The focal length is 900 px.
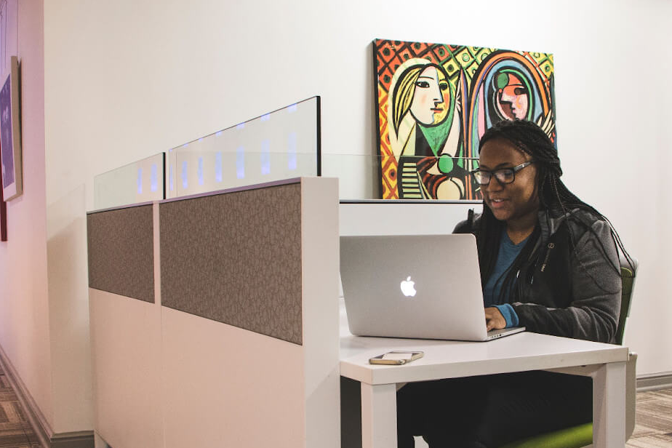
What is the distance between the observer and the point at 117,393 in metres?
3.31

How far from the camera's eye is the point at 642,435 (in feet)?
12.8

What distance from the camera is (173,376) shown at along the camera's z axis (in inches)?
99.3

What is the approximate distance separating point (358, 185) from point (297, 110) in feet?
6.36

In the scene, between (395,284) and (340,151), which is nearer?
(395,284)

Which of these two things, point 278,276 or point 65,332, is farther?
point 65,332

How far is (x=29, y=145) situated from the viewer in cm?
428

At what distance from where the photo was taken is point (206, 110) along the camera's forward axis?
4.05m

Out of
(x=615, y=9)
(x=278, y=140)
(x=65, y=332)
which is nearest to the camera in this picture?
(x=278, y=140)

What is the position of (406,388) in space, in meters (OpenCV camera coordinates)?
(0.16, 0.38, 2.03)

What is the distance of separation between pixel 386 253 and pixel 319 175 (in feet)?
0.81

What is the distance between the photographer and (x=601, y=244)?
2.13 metres

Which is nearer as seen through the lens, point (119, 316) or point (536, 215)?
point (536, 215)

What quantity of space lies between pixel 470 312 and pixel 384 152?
2560 mm

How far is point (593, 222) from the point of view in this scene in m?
2.16

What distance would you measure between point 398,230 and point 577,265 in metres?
1.00

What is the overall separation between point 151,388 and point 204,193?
844mm

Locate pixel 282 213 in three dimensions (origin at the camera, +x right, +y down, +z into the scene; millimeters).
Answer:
(-102, -19, 1725)

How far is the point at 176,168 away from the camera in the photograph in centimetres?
275

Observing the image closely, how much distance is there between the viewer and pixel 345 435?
2216 millimetres

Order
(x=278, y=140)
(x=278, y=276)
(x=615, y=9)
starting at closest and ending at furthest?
1. (x=278, y=276)
2. (x=278, y=140)
3. (x=615, y=9)

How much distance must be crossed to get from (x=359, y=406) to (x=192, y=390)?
0.48 metres

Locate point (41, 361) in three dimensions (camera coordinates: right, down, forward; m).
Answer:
(-1.36, 0.64, 4.16)
